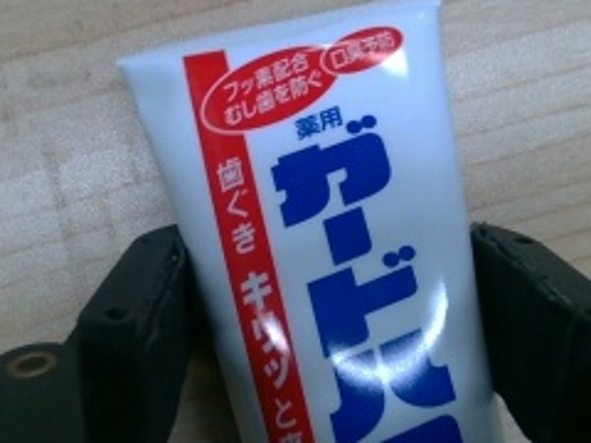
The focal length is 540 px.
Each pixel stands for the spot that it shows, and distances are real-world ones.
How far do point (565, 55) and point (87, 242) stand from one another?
0.349ft

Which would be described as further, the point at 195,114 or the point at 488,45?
the point at 488,45

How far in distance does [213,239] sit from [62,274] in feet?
0.148

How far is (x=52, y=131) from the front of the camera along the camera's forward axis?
0.349 ft

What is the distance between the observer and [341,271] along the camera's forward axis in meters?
0.078

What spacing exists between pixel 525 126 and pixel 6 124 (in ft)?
0.350

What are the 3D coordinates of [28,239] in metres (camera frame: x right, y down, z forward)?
(-0.054, 0.004, 0.106)

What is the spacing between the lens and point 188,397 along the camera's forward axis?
0.354 ft

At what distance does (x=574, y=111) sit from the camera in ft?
0.376

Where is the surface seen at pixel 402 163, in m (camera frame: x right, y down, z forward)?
(0.015, -0.008, 0.079)

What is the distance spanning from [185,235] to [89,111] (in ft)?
0.138

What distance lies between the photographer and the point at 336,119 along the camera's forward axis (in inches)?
3.03

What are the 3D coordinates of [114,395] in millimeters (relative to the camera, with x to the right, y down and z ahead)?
(-23, 22, 68)

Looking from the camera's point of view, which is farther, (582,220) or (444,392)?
(582,220)

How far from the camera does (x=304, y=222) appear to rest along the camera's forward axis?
77 mm

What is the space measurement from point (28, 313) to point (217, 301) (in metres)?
0.050

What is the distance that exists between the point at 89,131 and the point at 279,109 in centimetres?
5.0

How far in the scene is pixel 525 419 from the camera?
7.9cm

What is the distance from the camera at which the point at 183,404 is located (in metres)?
0.108

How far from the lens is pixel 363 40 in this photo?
77 mm
